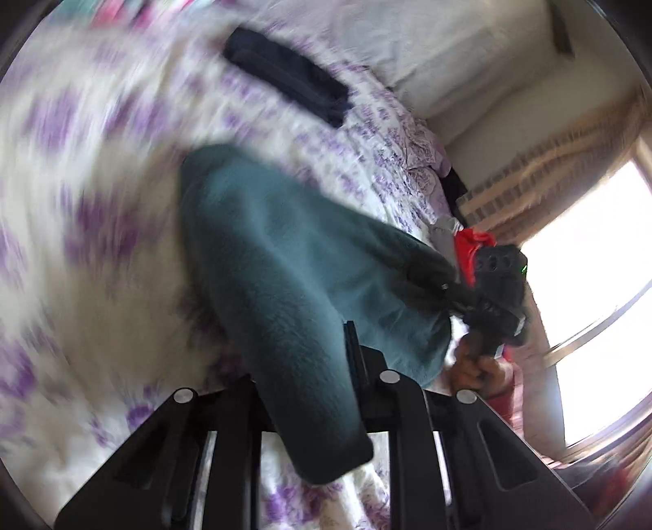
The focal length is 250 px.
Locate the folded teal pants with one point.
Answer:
(285, 261)

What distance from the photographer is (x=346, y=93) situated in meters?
0.397

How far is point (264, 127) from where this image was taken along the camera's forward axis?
8.69 inches

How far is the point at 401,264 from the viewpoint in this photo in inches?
8.66

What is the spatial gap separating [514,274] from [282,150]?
0.284 meters

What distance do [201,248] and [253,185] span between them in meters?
0.051

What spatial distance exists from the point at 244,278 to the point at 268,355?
31 millimetres

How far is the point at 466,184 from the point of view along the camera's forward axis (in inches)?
35.53

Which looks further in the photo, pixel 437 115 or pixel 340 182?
pixel 437 115

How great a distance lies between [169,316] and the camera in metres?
0.092

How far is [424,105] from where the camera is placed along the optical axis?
715 millimetres

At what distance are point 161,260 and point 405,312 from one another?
0.177 metres

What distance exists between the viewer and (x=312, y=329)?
81 mm

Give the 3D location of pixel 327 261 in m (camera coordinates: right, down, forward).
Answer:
(0.003, -0.004, 0.159)

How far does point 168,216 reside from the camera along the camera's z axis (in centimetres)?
11.1

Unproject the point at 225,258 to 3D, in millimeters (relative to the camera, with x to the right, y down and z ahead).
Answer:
(-39, -4, 93)

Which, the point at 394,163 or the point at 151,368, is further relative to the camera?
the point at 394,163

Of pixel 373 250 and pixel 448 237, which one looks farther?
pixel 448 237
